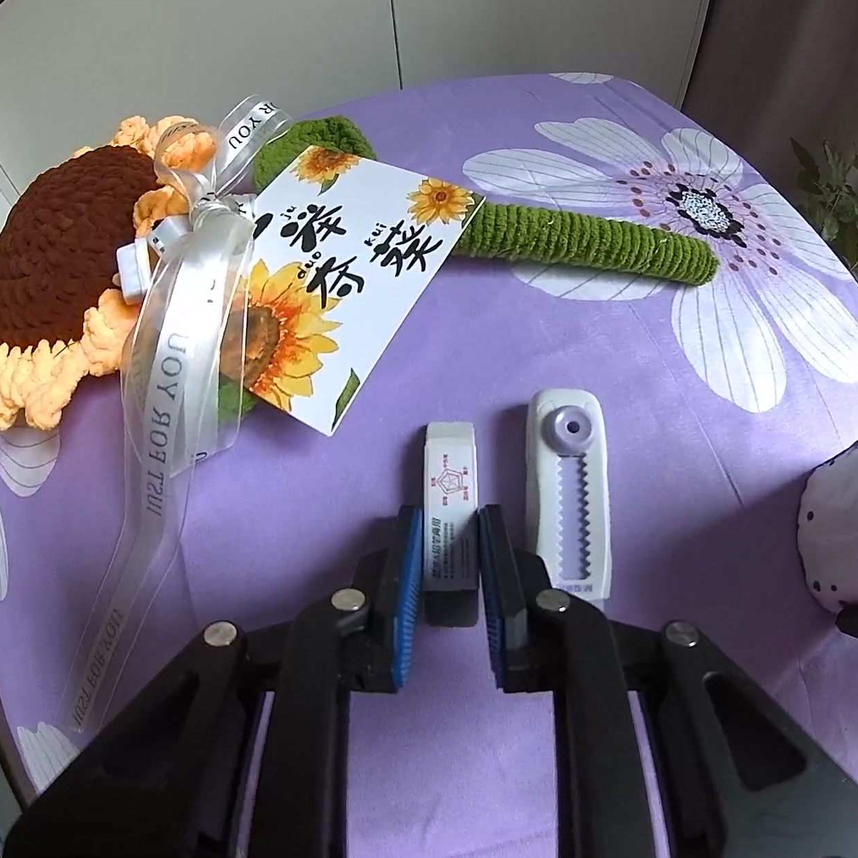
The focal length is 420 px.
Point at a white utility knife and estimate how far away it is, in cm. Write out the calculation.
Pixel: (568, 486)
Edge pixels: (525, 499), (608, 496)
Apparent span = sqrt((608 - 525)**2 + (499 - 496)**2) = 83 px
Real span ~ 2.5 cm
Depth = focal length * real span / apparent span = 420 * 2.5 / 83 = 12.7 cm
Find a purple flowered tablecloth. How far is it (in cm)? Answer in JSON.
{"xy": [591, 349], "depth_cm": 15.6}
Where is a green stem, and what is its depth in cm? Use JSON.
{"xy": [591, 239], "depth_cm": 15.5}
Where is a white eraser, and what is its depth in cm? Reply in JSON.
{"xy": [449, 460], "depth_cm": 12.9}
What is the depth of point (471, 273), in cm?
17.3
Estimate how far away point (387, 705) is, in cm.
10.5
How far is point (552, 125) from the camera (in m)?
0.235
